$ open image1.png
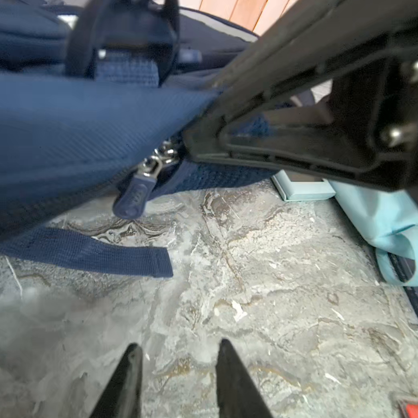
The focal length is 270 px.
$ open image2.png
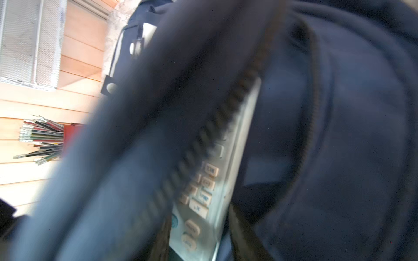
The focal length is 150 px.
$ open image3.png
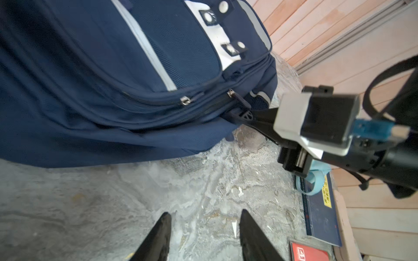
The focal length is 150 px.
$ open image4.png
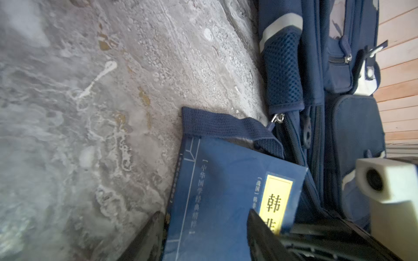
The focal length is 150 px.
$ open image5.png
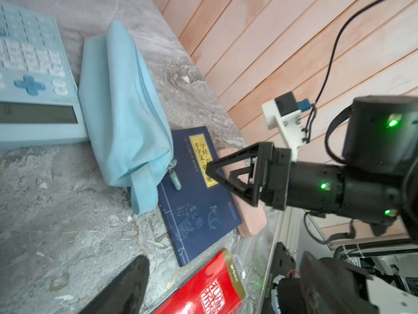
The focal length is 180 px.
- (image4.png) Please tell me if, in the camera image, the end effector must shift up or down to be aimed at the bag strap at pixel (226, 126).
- Up.
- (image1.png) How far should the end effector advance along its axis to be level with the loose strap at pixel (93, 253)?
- 8.9 centimetres.
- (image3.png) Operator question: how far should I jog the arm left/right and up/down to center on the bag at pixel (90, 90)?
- Left 8.0 centimetres, up 6.7 centimetres.
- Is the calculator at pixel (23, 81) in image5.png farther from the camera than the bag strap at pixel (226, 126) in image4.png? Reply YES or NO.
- YES.
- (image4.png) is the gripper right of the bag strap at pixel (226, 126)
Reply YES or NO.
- NO.
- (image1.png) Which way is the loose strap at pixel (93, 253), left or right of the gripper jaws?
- Left.
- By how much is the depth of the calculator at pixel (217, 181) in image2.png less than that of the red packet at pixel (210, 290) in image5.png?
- 15.8 centimetres.
